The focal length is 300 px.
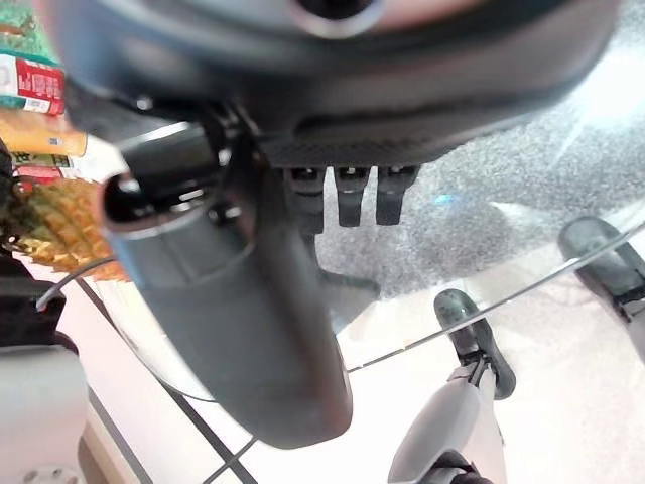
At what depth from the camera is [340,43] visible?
0.139ft

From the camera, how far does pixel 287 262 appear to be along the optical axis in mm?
64

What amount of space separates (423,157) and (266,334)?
2.07 inches

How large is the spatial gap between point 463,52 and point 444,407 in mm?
390

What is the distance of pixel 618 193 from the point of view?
47.2 centimetres

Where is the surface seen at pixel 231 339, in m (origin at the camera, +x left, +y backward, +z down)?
(0.018, -0.063, 0.018)

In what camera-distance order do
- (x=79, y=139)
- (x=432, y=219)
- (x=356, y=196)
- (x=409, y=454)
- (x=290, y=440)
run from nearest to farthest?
1. (x=290, y=440)
2. (x=356, y=196)
3. (x=409, y=454)
4. (x=79, y=139)
5. (x=432, y=219)

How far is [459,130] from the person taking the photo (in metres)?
0.057

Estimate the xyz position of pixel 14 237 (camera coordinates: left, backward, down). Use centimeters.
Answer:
(22.1, -22.0, -1.0)

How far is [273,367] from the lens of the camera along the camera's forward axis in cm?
7.0

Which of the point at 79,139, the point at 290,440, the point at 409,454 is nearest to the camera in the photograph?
the point at 290,440

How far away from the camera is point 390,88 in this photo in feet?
0.157

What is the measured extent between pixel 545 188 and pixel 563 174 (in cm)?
3.1

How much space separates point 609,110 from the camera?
17.89 inches

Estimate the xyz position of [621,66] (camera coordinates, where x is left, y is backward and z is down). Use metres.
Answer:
(-0.439, -0.428, -0.270)

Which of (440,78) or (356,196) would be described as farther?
(356,196)

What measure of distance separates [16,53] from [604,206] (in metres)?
0.857

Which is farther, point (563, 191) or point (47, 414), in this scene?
point (563, 191)

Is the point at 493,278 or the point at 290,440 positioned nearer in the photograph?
the point at 290,440

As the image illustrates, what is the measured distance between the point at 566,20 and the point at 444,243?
0.596 metres

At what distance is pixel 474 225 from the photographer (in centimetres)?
57.0

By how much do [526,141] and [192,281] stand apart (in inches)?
24.50

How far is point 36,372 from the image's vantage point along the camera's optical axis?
179 mm
